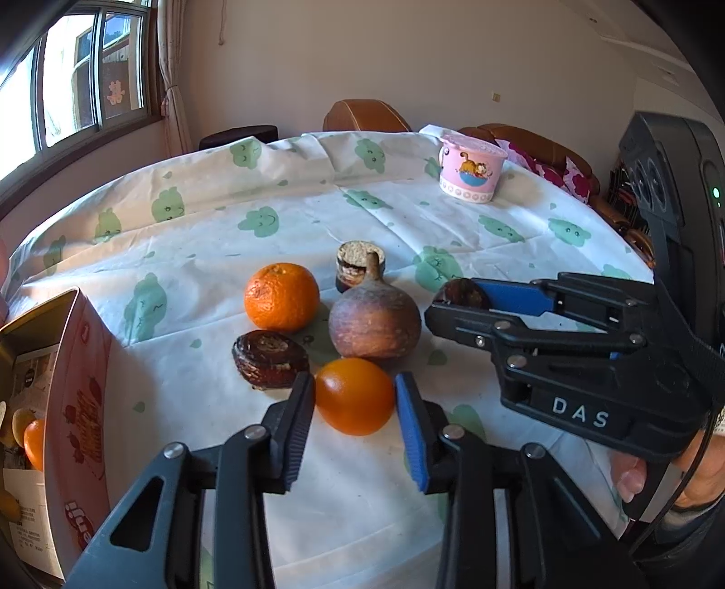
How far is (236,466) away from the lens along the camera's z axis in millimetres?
61

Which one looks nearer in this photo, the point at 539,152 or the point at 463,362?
the point at 463,362

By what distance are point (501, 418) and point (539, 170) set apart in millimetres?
2618

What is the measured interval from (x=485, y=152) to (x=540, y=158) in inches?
107.27

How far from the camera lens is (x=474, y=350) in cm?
16.5

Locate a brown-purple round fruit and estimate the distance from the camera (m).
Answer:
(374, 324), 0.129 m

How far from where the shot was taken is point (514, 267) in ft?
0.787

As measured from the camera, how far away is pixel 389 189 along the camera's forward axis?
34.4cm

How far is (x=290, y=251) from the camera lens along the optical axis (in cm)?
22.9

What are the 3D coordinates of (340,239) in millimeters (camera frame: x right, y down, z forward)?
(-13, -64, 245)

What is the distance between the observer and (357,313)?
0.131 m

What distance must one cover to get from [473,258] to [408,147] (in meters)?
0.260

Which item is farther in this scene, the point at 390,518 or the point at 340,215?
the point at 340,215

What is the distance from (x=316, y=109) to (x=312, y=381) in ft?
8.043

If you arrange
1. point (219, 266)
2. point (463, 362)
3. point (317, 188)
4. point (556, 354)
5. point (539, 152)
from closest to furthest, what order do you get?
1. point (556, 354)
2. point (463, 362)
3. point (219, 266)
4. point (317, 188)
5. point (539, 152)

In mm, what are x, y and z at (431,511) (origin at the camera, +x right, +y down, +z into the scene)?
(35, 92, 99)

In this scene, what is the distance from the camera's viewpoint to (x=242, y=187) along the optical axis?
296mm

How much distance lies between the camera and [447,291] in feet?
0.477
